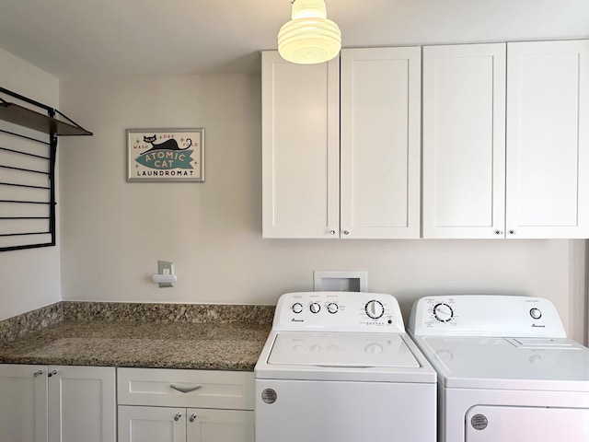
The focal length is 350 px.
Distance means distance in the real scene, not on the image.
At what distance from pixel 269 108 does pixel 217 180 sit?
0.57 m

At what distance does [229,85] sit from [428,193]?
127 cm

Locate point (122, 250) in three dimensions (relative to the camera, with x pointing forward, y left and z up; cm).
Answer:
(208, 103, -17)

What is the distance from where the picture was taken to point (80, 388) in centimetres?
152

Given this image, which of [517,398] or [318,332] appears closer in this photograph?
[517,398]

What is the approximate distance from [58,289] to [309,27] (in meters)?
2.05

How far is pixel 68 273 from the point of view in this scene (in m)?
2.11

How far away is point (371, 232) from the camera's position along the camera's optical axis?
1.71 m

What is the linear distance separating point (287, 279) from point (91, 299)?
3.92ft

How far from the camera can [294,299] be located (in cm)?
185

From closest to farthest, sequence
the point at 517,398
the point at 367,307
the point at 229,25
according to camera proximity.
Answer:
the point at 517,398 < the point at 229,25 < the point at 367,307

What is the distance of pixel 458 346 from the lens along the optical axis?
1564mm

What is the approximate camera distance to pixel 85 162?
2086 mm

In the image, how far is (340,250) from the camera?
79.1 inches

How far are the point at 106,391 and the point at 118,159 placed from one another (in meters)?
1.27

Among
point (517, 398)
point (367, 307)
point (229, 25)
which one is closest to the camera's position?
point (517, 398)

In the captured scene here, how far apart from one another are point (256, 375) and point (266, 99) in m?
1.24

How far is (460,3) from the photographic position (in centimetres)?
136

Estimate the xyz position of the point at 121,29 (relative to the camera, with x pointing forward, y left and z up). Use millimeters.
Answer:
(1528, 760, 846)

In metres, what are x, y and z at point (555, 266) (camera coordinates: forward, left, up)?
(1.93, -1.45, -0.25)

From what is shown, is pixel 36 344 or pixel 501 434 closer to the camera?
pixel 501 434

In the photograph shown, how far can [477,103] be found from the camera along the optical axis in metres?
1.66

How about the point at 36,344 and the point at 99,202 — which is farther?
the point at 99,202
